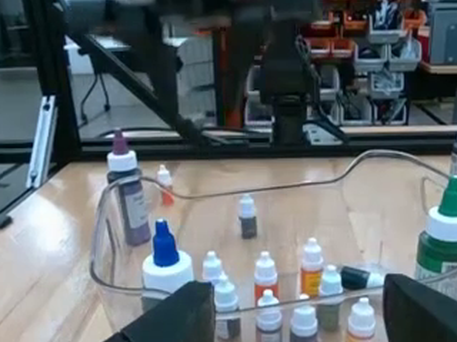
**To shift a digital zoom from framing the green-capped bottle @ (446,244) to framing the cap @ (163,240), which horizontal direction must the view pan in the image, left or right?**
left

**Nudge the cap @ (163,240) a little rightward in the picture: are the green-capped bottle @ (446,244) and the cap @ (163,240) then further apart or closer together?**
closer together

